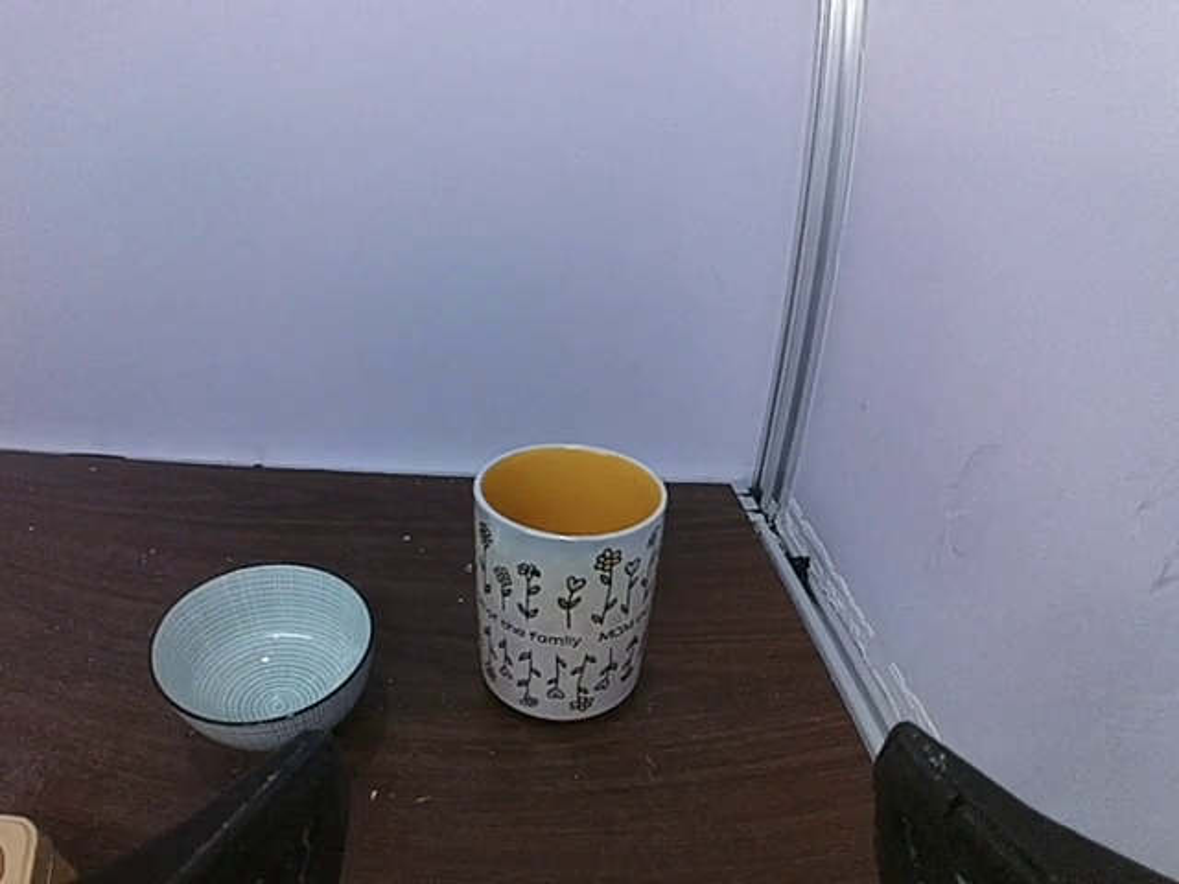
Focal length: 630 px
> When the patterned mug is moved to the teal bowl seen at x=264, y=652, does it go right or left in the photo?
left
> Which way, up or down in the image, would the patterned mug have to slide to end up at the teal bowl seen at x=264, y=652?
down
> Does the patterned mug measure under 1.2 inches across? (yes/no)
no
